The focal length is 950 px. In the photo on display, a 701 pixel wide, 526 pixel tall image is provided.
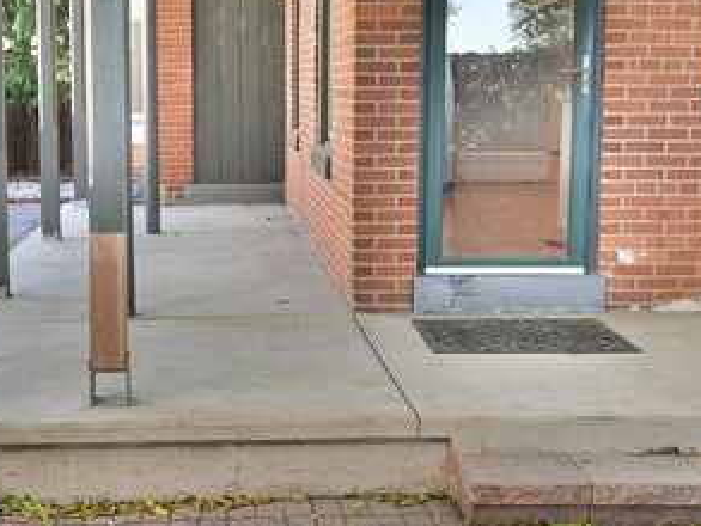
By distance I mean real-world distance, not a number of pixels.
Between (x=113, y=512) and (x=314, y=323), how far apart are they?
170 cm

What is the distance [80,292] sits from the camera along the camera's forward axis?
5.46 metres

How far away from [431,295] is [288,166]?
13.6 feet

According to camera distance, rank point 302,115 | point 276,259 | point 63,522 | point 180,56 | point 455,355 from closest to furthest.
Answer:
1. point 63,522
2. point 455,355
3. point 276,259
4. point 302,115
5. point 180,56

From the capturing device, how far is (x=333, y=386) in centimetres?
378

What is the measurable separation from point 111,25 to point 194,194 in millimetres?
6199

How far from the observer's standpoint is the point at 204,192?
376 inches

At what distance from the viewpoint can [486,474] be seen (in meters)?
3.35

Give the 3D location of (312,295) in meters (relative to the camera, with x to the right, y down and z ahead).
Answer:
(-0.23, 0.18, 5.42)

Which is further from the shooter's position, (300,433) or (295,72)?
(295,72)

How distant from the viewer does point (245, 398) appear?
3.61m

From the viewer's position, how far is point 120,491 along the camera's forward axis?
3.35 m

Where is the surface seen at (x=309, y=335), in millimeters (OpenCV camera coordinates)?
(-201, 339, 4527)

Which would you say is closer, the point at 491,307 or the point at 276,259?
the point at 491,307

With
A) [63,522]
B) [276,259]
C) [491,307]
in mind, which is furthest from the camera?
[276,259]

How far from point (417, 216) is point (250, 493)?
202cm

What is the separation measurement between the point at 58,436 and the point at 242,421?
25.5 inches

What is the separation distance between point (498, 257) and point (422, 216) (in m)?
0.46

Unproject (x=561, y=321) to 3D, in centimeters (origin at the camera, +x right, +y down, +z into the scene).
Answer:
(102, 28, 496)

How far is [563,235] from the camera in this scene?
5142 millimetres

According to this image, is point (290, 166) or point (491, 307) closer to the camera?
point (491, 307)

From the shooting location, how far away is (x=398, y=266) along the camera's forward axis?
503 cm

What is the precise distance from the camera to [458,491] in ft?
11.3
